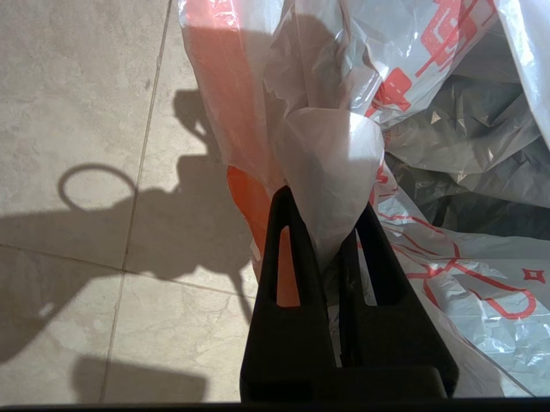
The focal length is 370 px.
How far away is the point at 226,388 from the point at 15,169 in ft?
1.173

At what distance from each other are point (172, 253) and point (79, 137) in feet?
0.537

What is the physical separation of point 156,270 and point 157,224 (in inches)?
2.19

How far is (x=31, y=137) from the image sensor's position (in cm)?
41.4

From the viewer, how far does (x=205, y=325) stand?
45.8 cm

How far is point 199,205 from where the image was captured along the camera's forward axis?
0.433m

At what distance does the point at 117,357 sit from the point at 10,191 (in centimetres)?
23.1

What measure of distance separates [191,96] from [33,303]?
0.307 m

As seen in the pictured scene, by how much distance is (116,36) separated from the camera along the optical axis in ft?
1.294

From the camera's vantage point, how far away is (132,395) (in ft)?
1.546

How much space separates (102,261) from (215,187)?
0.158 m

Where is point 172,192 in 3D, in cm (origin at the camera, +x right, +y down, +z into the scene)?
(-11.7, -1.5, 42.9)

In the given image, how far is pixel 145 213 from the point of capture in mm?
431

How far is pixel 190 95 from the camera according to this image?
0.413 m

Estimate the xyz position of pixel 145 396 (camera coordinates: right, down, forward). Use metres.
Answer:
(-0.165, 0.242, 0.473)

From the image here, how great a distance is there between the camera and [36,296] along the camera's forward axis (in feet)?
1.460

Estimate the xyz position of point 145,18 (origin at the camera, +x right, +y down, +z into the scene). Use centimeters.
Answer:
(-13.4, -19.3, 39.0)

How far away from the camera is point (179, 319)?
0.455 meters
